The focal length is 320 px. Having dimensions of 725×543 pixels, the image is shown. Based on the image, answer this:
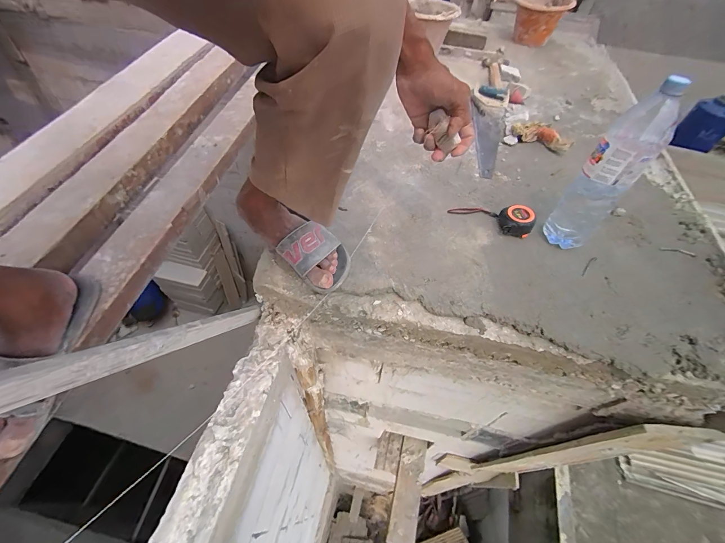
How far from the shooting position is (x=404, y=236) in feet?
2.329

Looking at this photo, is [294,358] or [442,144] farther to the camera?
[294,358]

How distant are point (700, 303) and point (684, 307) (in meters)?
0.045

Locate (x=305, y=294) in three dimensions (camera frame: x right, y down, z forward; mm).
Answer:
(-113, 45, 632)

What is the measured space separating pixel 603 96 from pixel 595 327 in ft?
3.275

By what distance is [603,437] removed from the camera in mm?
774

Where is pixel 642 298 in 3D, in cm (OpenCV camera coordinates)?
(56.2, 5.4, 64.4)

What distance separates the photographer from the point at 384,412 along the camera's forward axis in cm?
120.8

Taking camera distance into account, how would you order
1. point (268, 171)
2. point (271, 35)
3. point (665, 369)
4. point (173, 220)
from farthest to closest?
point (173, 220), point (665, 369), point (268, 171), point (271, 35)

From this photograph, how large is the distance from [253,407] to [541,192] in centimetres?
84.9

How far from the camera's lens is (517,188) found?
0.833 m

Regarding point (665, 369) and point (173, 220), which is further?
point (173, 220)

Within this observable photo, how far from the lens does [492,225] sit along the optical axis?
0.753m

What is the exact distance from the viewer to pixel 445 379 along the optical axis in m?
0.841

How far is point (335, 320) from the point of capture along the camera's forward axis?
66.2 centimetres

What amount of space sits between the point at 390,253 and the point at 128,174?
631 millimetres

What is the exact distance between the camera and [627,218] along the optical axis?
0.806 meters

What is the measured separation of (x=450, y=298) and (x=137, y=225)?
0.645m

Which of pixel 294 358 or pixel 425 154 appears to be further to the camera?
pixel 425 154

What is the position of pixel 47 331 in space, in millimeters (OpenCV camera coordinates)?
(-446, 85, 453)

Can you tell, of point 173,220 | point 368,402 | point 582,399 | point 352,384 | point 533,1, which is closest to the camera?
point 173,220

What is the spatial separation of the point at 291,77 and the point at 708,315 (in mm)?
848

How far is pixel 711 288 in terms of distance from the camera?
68.3 centimetres
